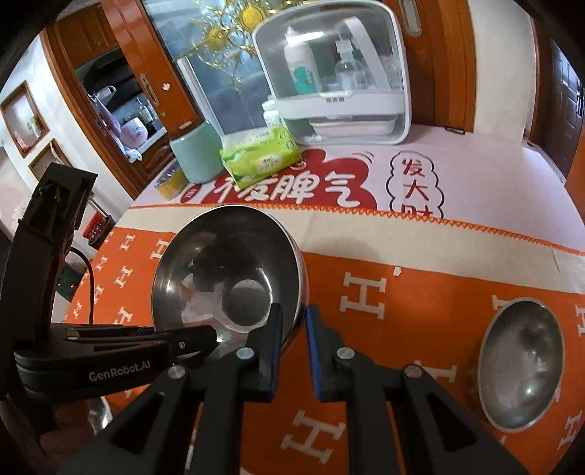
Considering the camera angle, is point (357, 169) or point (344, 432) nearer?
point (344, 432)

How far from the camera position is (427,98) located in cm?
33.7

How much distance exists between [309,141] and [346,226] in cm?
23.8

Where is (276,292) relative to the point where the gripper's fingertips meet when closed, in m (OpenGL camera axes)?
(-0.013, 0.007, -0.029)

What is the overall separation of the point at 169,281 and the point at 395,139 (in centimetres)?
40.8

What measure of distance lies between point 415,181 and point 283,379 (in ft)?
1.014

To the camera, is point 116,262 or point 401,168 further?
point 116,262

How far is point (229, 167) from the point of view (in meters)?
0.349

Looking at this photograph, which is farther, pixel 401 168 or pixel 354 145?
pixel 354 145

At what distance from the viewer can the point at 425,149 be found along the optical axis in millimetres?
326

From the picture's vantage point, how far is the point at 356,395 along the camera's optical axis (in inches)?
2.18

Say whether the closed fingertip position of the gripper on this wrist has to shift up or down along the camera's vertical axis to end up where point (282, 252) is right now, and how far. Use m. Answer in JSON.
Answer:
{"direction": "up", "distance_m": 0.036}

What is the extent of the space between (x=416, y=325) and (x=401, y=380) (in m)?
0.140

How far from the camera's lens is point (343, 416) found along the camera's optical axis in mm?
150

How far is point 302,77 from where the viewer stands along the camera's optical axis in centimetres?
31.7

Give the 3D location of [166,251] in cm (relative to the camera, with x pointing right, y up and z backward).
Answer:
(-9.9, 0.1, -15.4)

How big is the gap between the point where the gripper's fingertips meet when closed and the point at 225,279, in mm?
74

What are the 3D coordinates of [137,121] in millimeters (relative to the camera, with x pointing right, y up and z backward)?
(-1058, 886, -1045)

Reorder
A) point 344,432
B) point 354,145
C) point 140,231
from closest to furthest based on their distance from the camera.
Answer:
1. point 344,432
2. point 354,145
3. point 140,231

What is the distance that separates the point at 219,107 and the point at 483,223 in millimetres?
667

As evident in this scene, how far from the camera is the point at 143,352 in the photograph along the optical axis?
79 mm

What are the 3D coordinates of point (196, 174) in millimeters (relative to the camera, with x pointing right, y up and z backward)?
(-207, 166, -427)

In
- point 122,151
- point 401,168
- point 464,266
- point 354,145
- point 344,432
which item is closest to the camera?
point 344,432

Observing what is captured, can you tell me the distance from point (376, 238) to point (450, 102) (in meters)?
0.398

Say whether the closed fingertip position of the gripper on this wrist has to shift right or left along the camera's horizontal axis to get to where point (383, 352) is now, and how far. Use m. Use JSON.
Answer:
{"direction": "right", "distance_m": 0.079}

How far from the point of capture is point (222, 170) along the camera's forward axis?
0.441 metres

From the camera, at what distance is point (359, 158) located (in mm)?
351
